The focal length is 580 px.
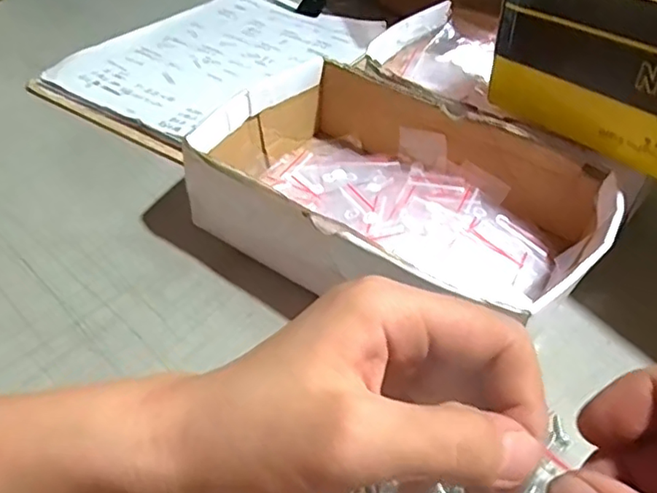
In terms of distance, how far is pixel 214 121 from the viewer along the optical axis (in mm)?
378

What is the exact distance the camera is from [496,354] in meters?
0.186

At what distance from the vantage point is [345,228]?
12.10 inches

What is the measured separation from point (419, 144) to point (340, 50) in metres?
0.202

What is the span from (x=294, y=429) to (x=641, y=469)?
107 millimetres

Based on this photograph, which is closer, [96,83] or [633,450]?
[633,450]

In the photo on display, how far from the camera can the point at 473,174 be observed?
1.408ft

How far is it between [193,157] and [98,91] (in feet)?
0.670

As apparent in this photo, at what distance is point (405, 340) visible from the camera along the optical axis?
0.599 feet

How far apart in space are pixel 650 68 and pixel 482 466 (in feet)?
0.900

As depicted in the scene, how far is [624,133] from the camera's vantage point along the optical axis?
1.181 ft

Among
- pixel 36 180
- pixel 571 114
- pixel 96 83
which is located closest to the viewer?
pixel 571 114

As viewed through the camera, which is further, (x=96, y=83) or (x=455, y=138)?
(x=96, y=83)

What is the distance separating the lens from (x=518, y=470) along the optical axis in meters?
0.176

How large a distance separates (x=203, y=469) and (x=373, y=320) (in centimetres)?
7.0

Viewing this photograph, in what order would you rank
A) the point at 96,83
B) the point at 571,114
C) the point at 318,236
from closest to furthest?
the point at 318,236 < the point at 571,114 < the point at 96,83

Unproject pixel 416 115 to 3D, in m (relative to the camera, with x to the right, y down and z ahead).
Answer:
(0.064, -0.096, 0.423)

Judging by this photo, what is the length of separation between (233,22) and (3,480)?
1.750 ft

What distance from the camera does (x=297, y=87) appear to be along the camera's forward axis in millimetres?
430

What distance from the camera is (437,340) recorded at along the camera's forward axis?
185 mm

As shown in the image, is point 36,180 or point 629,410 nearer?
point 629,410

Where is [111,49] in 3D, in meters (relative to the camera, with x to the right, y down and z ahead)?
(-0.206, -0.187, 0.549)

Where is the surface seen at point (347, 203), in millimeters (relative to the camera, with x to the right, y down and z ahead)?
(13, -29, 394)
